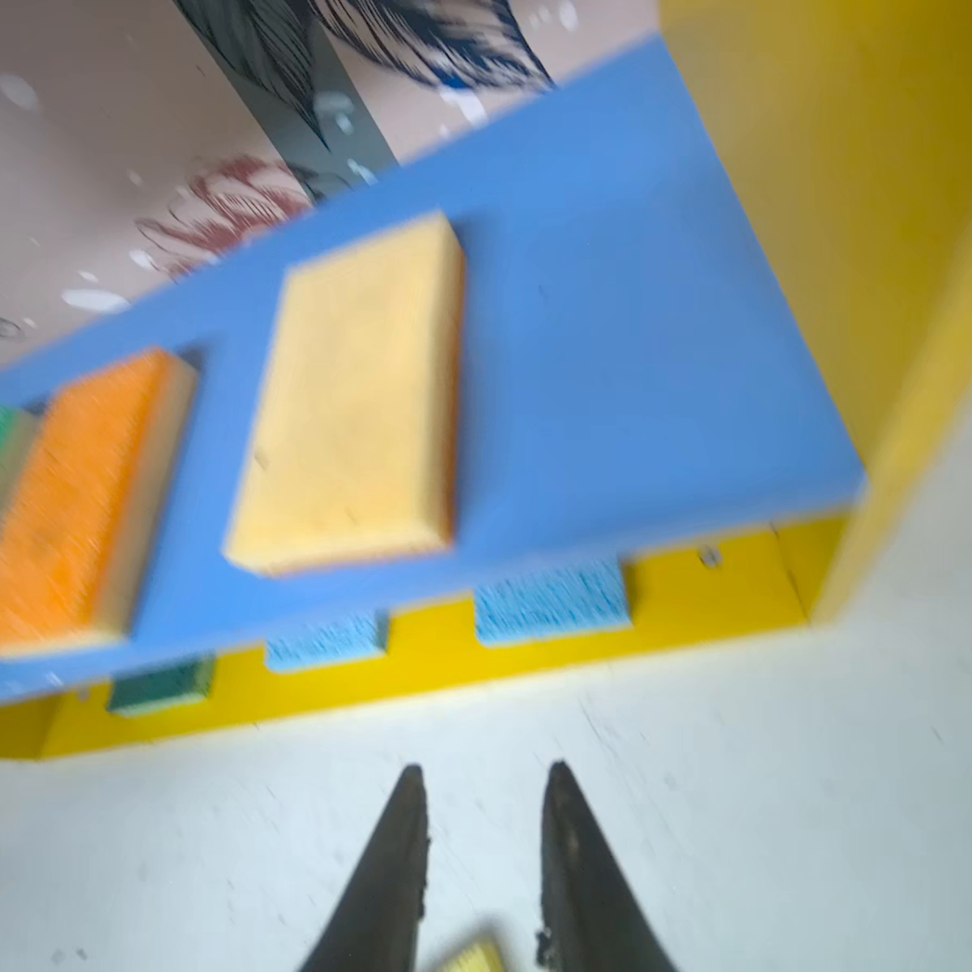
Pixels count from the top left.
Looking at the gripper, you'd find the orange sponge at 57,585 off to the left in this shot.
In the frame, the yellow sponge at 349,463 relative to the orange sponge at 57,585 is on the right.
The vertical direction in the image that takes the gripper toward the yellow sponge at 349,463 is up.
